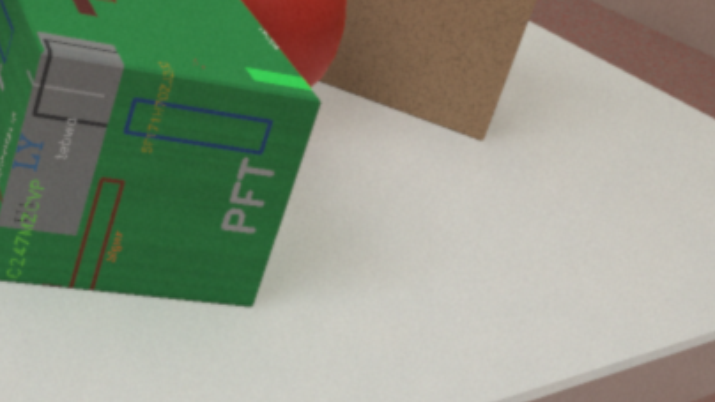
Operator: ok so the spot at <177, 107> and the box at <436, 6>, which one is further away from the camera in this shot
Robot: box at <436, 6>
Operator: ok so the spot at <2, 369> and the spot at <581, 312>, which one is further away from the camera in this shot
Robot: spot at <581, 312>
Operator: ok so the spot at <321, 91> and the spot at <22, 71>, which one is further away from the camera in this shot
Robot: spot at <321, 91>
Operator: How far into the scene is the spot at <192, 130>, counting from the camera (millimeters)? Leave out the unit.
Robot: 379
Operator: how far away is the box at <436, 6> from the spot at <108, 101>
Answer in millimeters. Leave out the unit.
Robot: 252
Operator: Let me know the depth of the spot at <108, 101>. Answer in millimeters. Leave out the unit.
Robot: 367
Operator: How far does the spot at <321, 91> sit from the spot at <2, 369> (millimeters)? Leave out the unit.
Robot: 280
